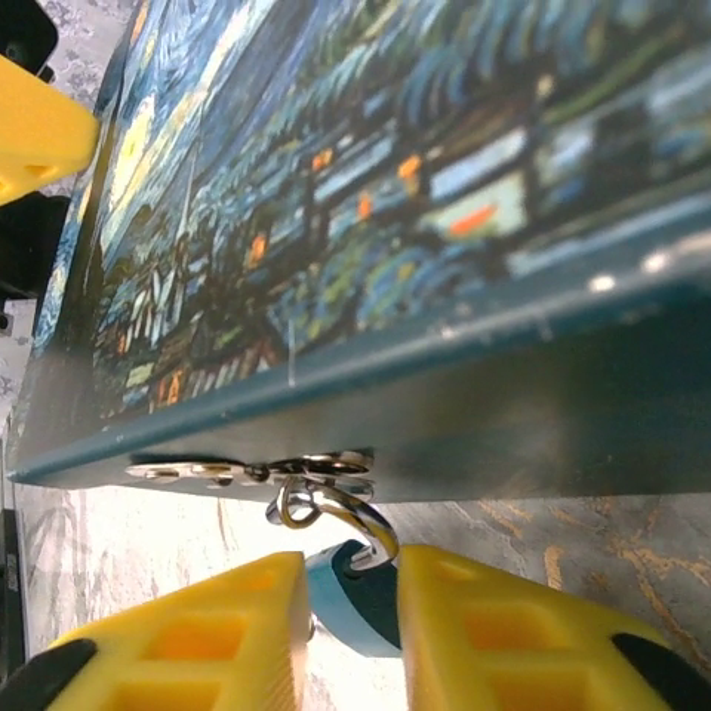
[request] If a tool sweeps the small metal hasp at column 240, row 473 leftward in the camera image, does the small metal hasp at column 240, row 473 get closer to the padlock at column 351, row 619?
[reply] no
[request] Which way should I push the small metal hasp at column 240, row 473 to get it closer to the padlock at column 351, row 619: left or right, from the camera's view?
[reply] right
